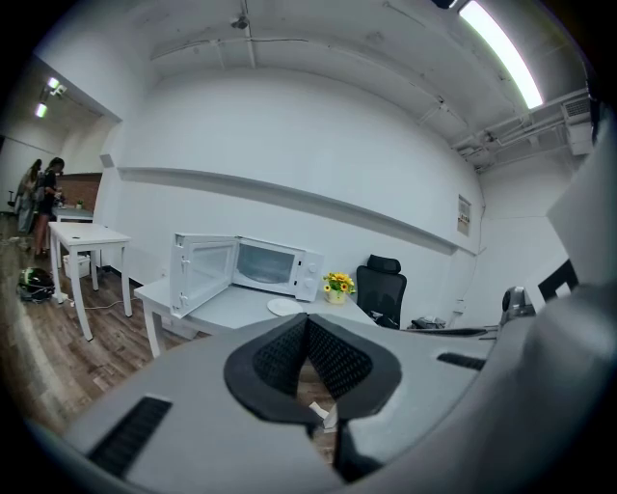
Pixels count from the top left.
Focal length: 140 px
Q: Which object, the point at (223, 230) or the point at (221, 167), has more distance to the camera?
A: The point at (223, 230) is the farther one.
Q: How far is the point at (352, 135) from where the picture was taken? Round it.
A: Approximately 1.3 m.
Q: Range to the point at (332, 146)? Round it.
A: 1.3 m from the camera.
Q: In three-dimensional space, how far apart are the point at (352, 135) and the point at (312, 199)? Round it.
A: ~0.8 m
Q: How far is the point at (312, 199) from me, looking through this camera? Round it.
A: The camera is 1.4 m from the point at (312, 199).
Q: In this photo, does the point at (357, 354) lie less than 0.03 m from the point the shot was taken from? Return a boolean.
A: False
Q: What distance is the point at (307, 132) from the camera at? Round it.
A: The point at (307, 132) sits about 1.2 m away.
